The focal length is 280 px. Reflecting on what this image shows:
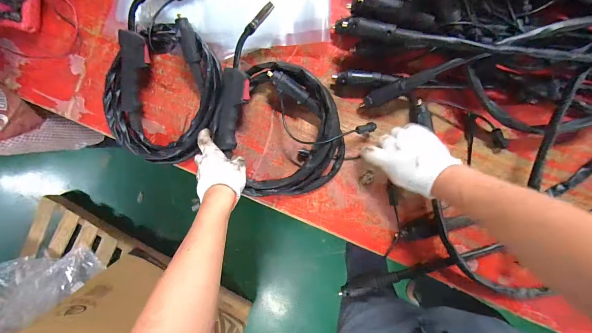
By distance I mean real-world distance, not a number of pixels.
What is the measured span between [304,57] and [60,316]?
1018mm

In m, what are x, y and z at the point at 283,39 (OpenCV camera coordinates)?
(-0.024, -0.249, 0.547)

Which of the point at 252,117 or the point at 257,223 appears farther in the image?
the point at 257,223

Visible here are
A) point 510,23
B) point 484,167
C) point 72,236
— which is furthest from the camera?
point 72,236

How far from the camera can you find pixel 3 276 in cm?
136.5

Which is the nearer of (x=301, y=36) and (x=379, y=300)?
(x=301, y=36)

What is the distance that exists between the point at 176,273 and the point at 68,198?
1.504 meters

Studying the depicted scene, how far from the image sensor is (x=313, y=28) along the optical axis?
537 millimetres

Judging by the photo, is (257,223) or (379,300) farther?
(257,223)

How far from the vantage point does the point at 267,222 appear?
1.370m

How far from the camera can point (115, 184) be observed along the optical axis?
4.857 ft

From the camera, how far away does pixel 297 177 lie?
547 mm

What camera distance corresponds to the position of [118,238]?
4.520ft

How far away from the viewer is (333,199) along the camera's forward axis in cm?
57.8

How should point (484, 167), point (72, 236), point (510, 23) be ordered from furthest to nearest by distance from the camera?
1. point (72, 236)
2. point (484, 167)
3. point (510, 23)

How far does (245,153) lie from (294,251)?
0.892 meters

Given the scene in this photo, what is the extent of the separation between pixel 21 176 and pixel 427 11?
6.682 ft

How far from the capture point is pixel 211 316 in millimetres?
364

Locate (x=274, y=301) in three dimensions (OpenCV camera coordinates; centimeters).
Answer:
(-11.0, 66.1, 138.7)

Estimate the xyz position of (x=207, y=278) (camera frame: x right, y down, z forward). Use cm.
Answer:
(-11.9, 15.0, 37.6)

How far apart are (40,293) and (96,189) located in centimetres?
51.4

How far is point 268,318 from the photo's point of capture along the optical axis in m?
1.397

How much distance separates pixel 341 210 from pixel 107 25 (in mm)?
641
